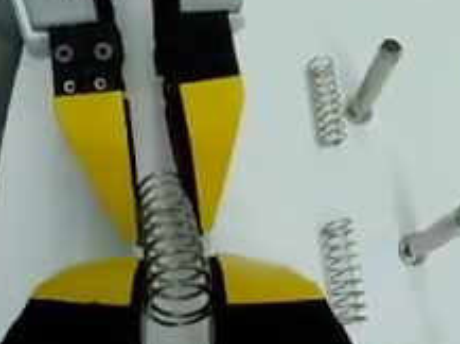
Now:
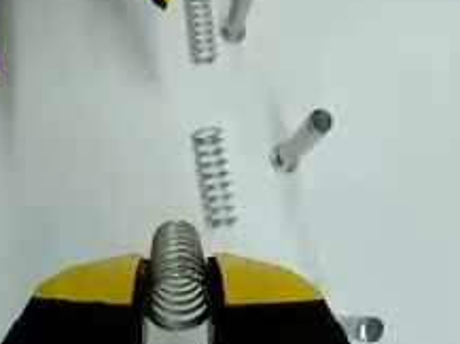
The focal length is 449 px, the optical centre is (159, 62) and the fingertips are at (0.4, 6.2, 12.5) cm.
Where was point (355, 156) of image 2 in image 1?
out of view
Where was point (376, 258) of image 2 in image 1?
out of view
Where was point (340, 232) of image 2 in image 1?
out of view
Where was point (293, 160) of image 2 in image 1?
[422, 251]
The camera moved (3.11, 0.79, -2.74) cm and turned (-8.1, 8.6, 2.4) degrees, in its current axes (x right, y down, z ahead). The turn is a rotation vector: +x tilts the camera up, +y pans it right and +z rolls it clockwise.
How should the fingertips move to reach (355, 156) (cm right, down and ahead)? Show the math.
In image 1: out of view, so can't triangulate
Depth ≈ 24.1 cm
Right of the camera ≈ 11.4 cm
Down from the camera ≈ 5.5 cm
From the fingertips = (right, down, depth) − fingertips = (11.4, 5.5, 24.1) − (0.4, 6.2, 12.5) = (11.0, -0.7, 11.6) cm
Would the fingertips close on that exact spot? no
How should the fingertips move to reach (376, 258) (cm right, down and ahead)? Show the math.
In image 1: out of view, so can't triangulate
Depth ≈ 21.1 cm
Right of the camera ≈ 12.0 cm
Down from the camera ≈ 10.8 cm
From the fingertips = (right, down, depth) − fingertips = (12.0, 10.8, 21.1) − (0.4, 6.2, 12.5) = (11.6, 4.6, 8.6) cm
Would the fingertips close on that exact spot? no
